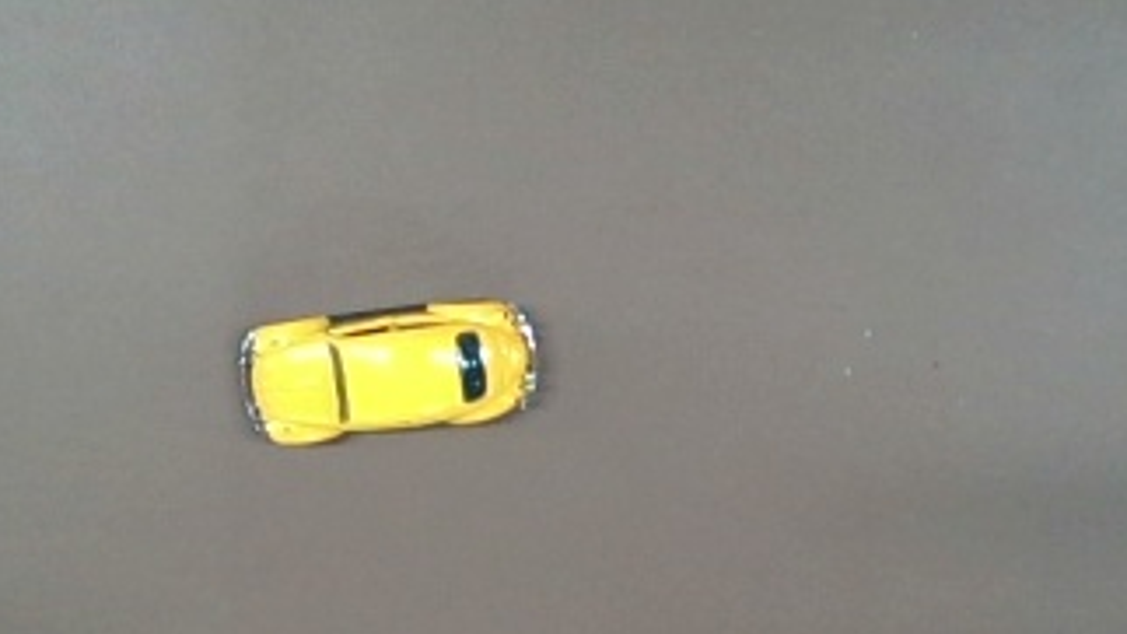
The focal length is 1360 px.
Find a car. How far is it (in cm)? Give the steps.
Position in the image: (390, 376)
Opposite edges: (247, 390), (535, 353)
Span in pixels = √((535 - 247)² + (390 - 353)²) = 290 px
Actual span ≈ 11.1 cm
Depth = focal length · actual span / span in pixels = 1360 · 11.1 / 290 = 52.1 cm
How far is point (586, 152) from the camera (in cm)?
51.9
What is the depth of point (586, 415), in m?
0.536
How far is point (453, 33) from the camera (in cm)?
51.3
